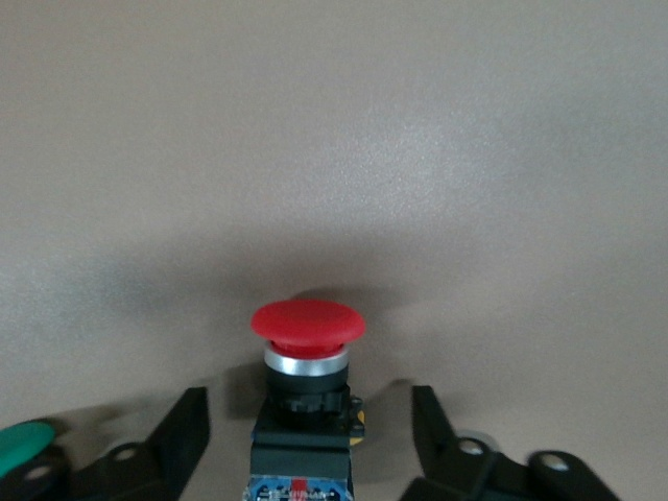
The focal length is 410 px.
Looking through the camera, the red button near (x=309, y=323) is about 14.1 centimeters away.
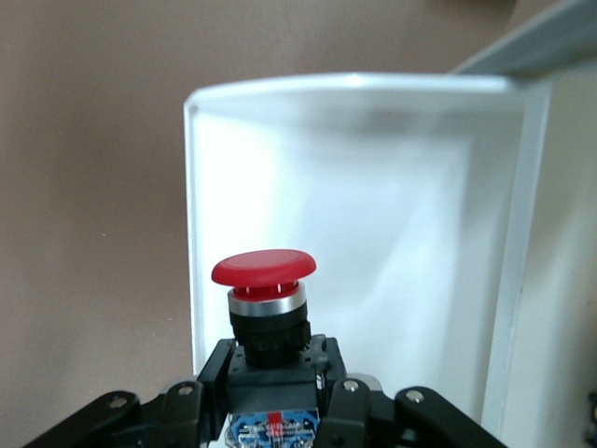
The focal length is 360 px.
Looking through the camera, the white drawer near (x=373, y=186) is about 23.1 centimeters away.
